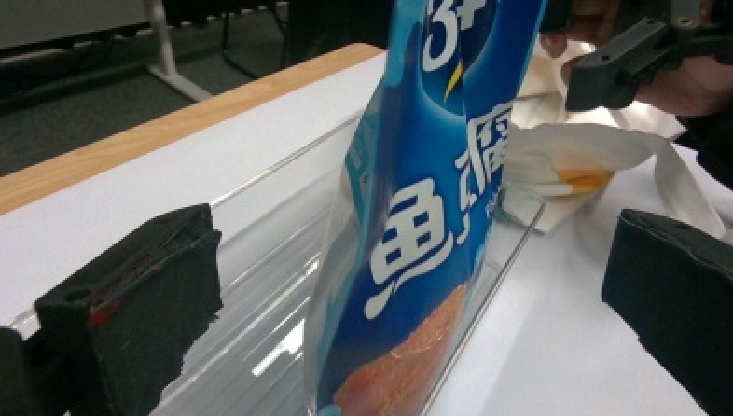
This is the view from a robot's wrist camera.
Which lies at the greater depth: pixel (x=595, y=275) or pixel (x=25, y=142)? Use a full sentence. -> Of pixel (x=595, y=275) and pixel (x=25, y=142), the one sitting further away is pixel (x=25, y=142).
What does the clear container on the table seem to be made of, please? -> Transparent plastic
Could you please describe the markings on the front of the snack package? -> It has large white Chinese characters printed on a blue background.
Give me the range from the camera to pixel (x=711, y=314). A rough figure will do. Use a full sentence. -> Pixel (x=711, y=314) sits 0.06 m from the camera.
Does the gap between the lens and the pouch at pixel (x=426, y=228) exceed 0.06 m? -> Yes.
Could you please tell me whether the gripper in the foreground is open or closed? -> It is open.
